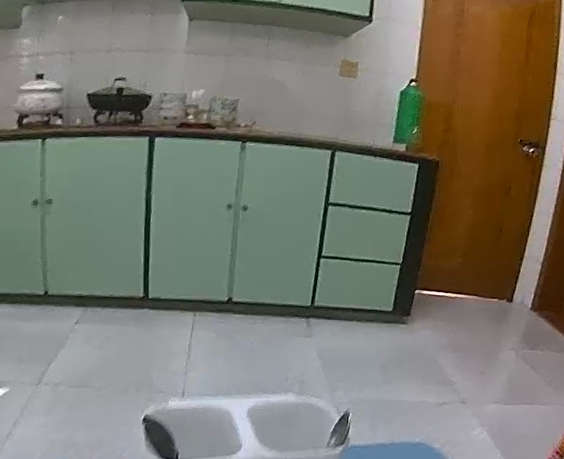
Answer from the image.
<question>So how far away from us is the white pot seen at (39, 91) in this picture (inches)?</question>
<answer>Looks like 80.4 in.</answer>
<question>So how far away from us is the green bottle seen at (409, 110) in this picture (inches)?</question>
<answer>Looks like 88.7 in.</answer>
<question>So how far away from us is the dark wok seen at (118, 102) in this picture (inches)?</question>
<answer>Looks like 82.6 in.</answer>
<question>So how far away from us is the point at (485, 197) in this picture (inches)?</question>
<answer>Looks like 107.0 in.</answer>
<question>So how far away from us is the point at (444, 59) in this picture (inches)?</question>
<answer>Looks like 99.0 in.</answer>
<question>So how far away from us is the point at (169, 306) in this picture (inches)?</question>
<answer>Looks like 83.7 in.</answer>
